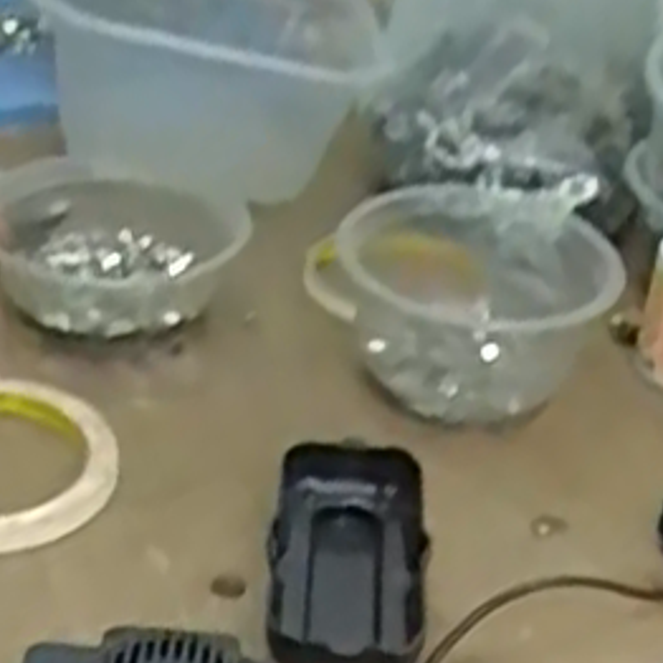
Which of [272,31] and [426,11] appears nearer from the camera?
[426,11]

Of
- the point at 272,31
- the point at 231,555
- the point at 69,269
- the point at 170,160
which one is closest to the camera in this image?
the point at 231,555

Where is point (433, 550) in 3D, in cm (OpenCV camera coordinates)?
(3.5, 7.4, 50.3)

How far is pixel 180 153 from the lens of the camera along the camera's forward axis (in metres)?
0.722

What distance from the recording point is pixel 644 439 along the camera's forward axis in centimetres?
62.8

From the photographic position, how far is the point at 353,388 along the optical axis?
62.2 centimetres

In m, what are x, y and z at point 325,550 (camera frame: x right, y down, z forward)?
(-0.002, 0.080, 0.547)

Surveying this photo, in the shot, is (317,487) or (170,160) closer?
(317,487)

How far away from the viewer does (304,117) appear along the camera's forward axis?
0.740 meters

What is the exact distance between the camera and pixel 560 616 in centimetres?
51.9

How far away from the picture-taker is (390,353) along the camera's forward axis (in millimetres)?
633

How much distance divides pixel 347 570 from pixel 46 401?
135mm

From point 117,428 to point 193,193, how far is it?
177mm

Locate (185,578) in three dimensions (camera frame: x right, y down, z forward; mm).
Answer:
(-51, 86, 519)

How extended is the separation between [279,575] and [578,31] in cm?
36.7

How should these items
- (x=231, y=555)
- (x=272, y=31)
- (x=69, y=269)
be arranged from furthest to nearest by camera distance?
1. (x=272, y=31)
2. (x=69, y=269)
3. (x=231, y=555)

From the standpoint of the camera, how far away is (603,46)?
2.497 ft

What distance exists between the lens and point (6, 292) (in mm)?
649

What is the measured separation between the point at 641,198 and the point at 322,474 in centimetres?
24.7

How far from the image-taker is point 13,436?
569mm

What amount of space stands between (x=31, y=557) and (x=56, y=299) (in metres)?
0.136

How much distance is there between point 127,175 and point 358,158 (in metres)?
0.118

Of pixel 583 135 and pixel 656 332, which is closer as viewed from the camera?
pixel 656 332
